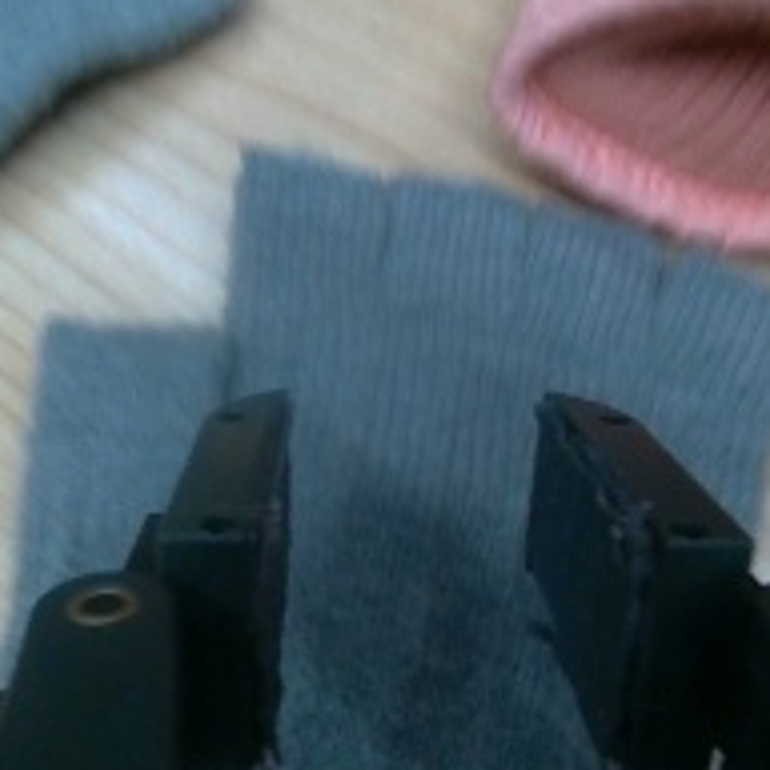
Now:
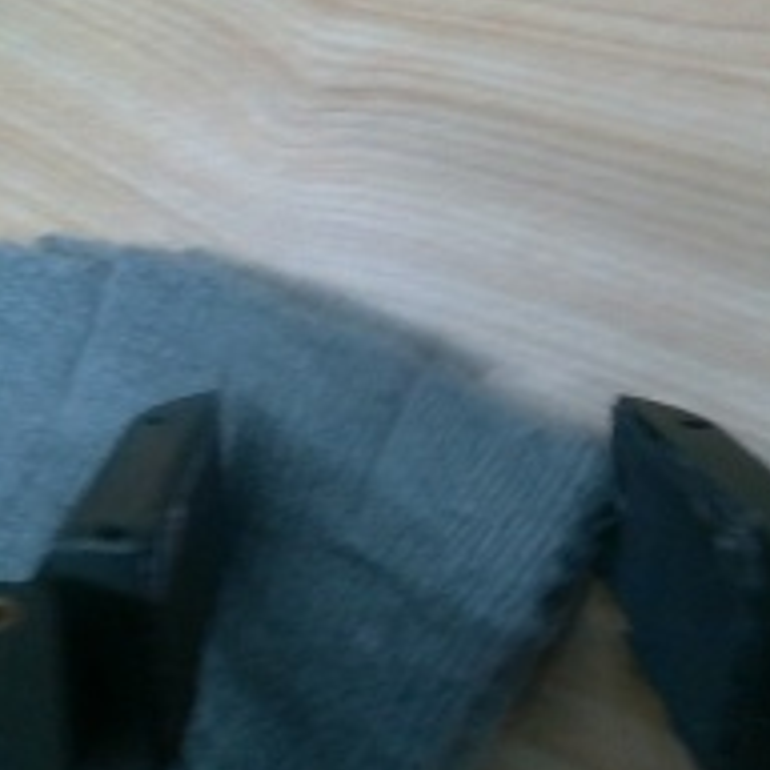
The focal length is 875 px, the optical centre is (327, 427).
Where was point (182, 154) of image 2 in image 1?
out of view
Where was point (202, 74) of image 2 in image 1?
out of view
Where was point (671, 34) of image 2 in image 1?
out of view
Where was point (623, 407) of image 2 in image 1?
on the gripper
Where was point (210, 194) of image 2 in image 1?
out of view
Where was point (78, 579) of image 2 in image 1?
on the gripper
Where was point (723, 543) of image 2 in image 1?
on the gripper
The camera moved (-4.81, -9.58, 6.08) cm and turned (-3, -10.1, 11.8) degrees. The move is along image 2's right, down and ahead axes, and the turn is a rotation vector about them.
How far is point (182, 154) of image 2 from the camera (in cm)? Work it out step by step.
Match in image 1: out of view, so can't triangulate
Estimated depth ≈ 14.4 cm
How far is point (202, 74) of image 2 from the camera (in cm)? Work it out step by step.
Match in image 1: out of view, so can't triangulate
Estimated depth ≈ 14.9 cm
